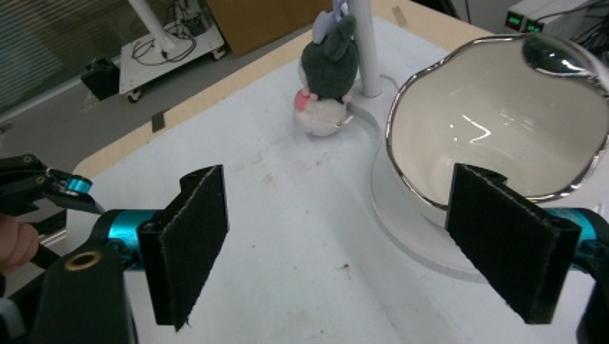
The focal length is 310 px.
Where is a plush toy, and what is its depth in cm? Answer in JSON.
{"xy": [331, 58], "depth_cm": 27.0}
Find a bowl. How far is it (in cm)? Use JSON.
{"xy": [489, 112], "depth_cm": 23.4}
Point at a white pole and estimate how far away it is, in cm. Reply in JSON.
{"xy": [368, 52], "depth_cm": 30.5}
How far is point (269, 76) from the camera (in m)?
0.449
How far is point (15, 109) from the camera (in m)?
2.165
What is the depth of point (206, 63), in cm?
181.1
